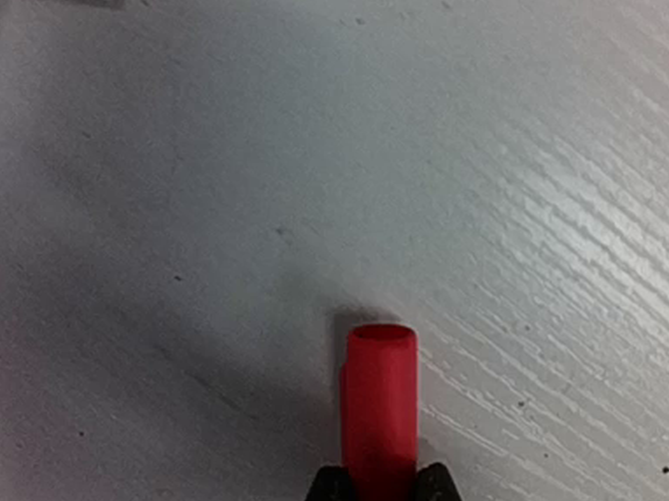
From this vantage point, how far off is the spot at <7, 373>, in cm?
approx. 11cm

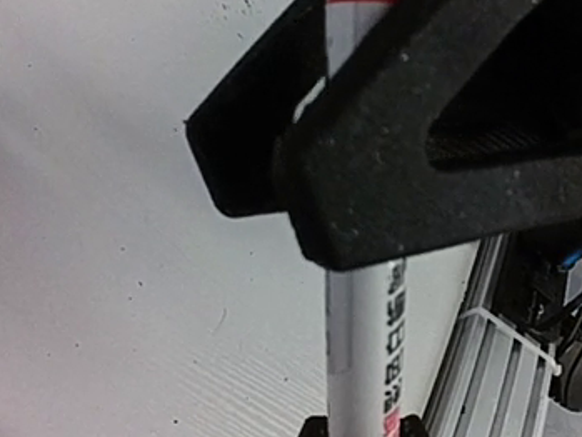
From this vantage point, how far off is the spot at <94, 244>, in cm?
approx. 32cm

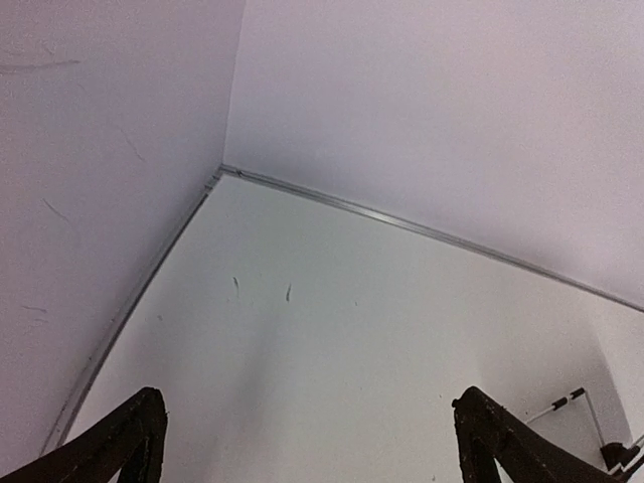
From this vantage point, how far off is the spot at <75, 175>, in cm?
approx. 23cm

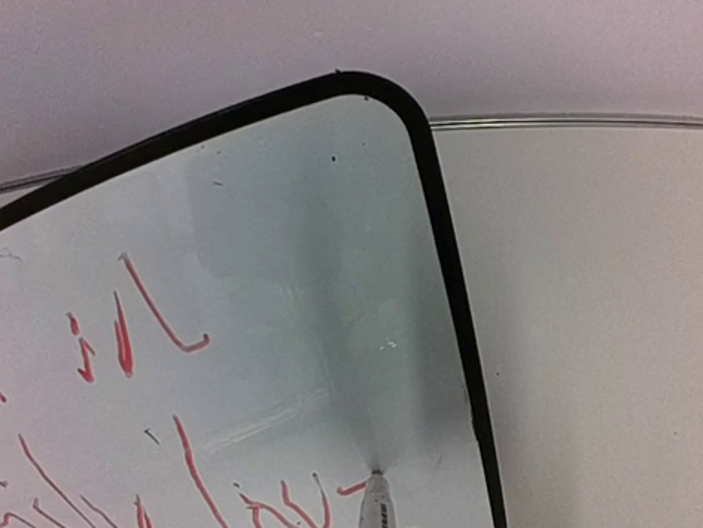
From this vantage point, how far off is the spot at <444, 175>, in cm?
approx. 41cm

